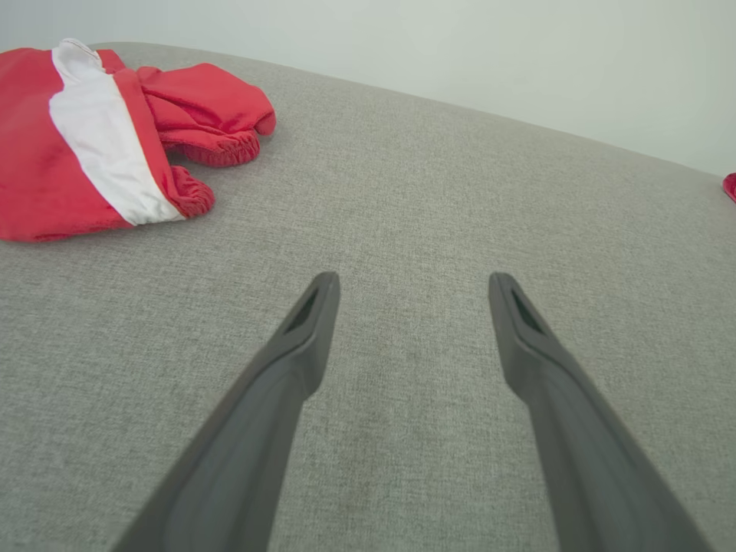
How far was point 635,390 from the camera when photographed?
0.197 meters

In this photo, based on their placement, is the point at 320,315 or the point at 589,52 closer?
the point at 320,315

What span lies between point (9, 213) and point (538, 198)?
33.3cm

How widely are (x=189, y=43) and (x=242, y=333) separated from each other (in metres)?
0.528

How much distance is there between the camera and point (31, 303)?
18.3 cm

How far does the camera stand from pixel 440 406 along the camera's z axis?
18.0 centimetres

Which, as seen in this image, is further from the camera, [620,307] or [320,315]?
[620,307]

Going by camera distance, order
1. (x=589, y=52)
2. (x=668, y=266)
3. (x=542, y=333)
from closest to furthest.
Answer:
(x=542, y=333) < (x=668, y=266) < (x=589, y=52)

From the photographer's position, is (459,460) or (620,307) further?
(620,307)

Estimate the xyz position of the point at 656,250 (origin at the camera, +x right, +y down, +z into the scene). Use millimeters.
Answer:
(230, -20, 275)

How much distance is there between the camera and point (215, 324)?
0.616ft

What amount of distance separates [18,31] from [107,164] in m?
0.581

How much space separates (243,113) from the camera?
0.812 feet

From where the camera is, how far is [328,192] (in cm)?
25.5

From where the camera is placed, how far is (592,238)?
0.269 metres

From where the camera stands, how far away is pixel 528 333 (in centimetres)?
7.7

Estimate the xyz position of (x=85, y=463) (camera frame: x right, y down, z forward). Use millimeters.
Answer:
(-110, 73, 152)

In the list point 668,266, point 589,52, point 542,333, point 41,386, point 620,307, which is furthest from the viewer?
point 589,52

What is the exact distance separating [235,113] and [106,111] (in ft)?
0.227

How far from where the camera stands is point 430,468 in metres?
0.166

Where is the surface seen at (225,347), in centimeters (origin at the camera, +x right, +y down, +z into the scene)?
(-6.7, 3.4, 18.2)

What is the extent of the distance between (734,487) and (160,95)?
39.5 cm

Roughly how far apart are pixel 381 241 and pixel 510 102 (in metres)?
0.451
